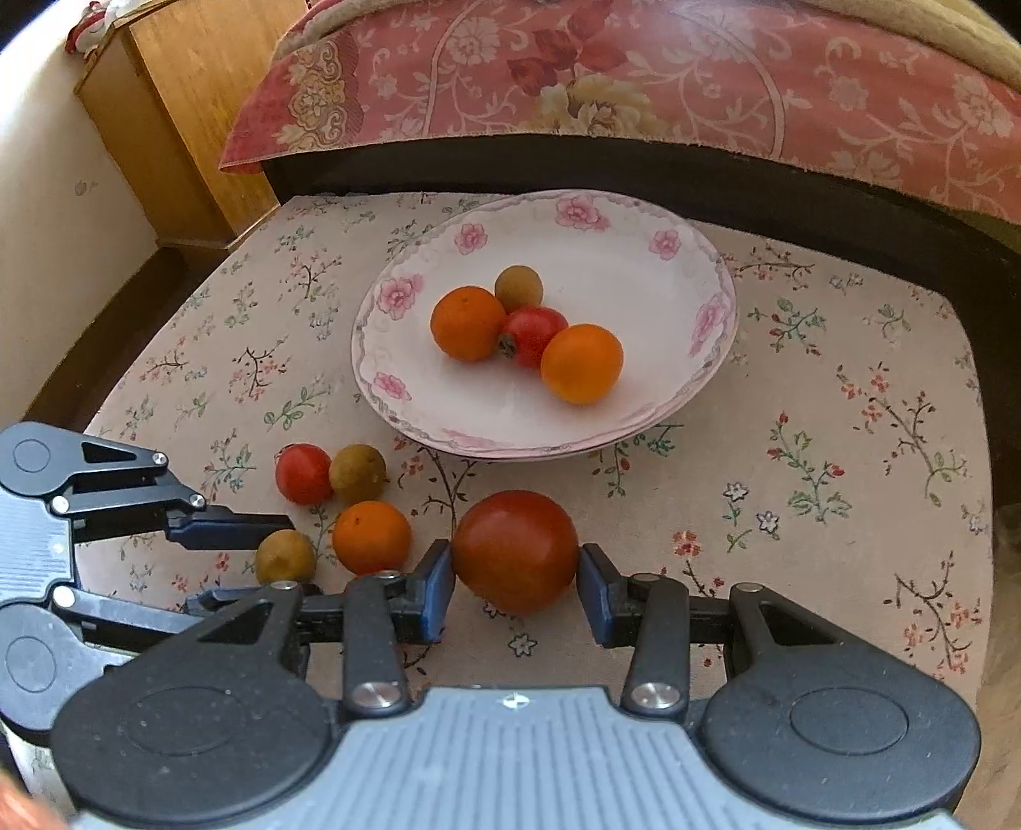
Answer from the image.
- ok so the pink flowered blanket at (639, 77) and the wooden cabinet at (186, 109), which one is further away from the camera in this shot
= wooden cabinet
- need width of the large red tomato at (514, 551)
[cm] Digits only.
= 3.7
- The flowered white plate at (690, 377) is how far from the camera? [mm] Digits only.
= 170
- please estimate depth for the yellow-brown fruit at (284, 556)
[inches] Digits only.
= 6.8
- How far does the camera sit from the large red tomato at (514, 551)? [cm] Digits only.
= 12.8
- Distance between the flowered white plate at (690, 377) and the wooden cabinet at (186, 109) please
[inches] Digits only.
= 33.5
